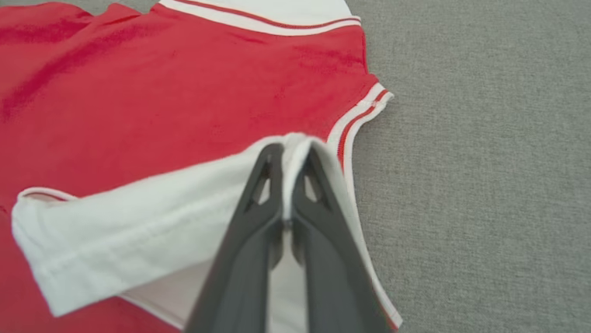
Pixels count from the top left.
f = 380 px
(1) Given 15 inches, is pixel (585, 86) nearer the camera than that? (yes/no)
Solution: Yes.
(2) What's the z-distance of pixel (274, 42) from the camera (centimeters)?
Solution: 26.4 centimeters.
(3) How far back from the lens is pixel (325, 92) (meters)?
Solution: 0.245 meters.
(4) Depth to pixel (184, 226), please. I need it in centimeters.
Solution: 11.8 centimeters.
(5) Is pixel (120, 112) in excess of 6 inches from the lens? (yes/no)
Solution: Yes.
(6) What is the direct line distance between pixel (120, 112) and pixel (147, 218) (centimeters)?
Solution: 14.6 centimeters.
